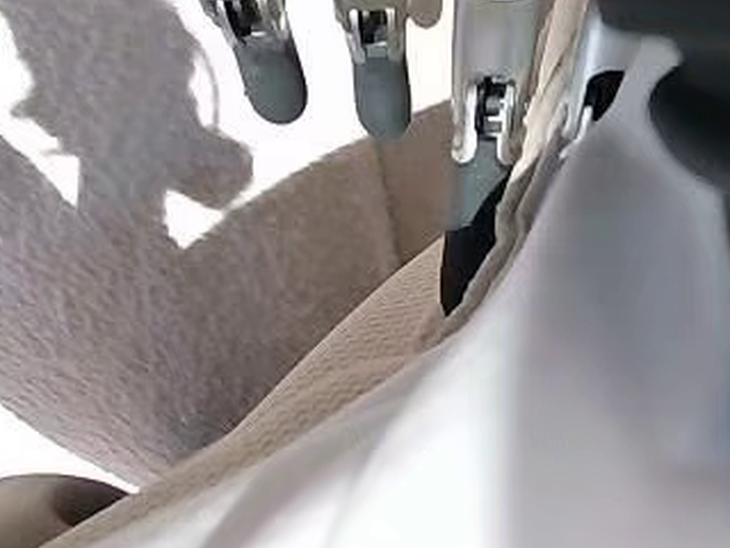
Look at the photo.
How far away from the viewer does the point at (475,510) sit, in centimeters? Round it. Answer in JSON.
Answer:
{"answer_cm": 9}
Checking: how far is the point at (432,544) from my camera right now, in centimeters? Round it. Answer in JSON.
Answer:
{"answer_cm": 9}
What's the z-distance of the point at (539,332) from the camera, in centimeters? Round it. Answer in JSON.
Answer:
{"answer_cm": 10}
